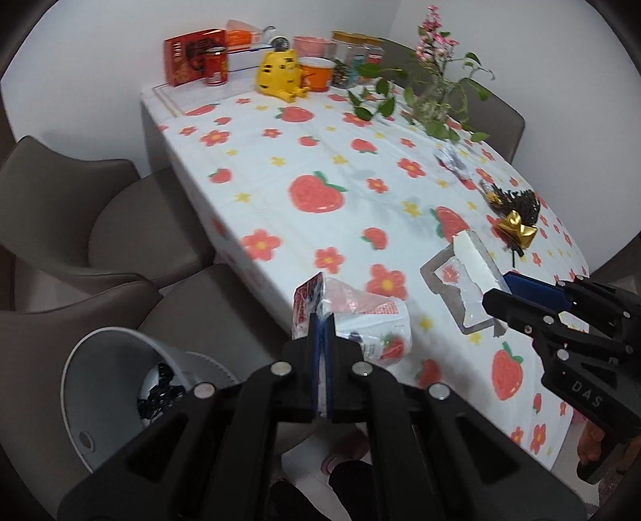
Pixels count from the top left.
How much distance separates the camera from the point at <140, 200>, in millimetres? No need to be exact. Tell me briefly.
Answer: About 620 mm.
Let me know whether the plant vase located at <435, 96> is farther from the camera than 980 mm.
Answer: No.
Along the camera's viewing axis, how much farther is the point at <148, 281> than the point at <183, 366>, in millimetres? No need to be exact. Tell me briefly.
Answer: Something like 253 mm.
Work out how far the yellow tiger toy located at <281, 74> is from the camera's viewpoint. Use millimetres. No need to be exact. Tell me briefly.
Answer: 442 mm, roughly.
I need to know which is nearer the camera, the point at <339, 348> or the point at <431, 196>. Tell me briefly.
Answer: That's the point at <339, 348>.
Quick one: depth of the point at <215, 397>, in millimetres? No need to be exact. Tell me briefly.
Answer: Somewhere near 63 mm.
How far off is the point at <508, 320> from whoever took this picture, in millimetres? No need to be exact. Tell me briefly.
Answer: I'd say 111 mm.
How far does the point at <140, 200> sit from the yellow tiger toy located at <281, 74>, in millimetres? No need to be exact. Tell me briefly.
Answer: Somewhere around 574 mm.
